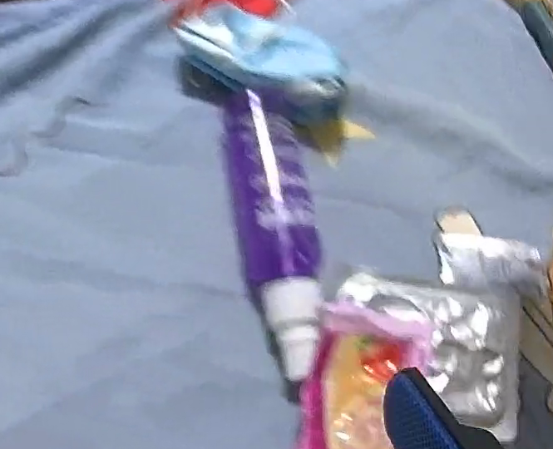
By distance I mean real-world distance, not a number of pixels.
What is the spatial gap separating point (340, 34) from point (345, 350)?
7.75 inches

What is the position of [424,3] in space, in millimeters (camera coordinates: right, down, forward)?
(109, -153, 327)

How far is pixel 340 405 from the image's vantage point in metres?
0.18

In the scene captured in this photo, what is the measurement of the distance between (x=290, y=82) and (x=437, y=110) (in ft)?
0.32

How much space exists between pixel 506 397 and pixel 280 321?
0.11 meters

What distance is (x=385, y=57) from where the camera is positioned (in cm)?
29.5

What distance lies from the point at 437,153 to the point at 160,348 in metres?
0.18

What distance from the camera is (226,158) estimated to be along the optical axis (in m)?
0.23

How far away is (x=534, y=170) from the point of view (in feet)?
0.90

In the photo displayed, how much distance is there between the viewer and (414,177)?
25.8 cm

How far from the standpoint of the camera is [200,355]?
19.6 cm

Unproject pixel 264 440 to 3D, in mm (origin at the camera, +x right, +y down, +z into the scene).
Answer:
(-2, 82, 184)

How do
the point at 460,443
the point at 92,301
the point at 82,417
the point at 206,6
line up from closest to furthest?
the point at 460,443 → the point at 82,417 → the point at 92,301 → the point at 206,6

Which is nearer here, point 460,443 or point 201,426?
point 460,443

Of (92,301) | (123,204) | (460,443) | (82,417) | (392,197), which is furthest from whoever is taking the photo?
(392,197)

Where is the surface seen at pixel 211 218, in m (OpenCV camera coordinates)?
(-0.029, -0.003, 0.226)

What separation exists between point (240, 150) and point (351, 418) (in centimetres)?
11.8

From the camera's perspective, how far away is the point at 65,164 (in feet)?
0.73

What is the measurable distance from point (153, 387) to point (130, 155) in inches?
4.31

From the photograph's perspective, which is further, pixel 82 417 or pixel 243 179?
pixel 243 179

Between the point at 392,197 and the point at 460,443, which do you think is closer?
the point at 460,443

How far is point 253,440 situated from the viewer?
18.4cm

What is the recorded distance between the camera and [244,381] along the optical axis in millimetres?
194
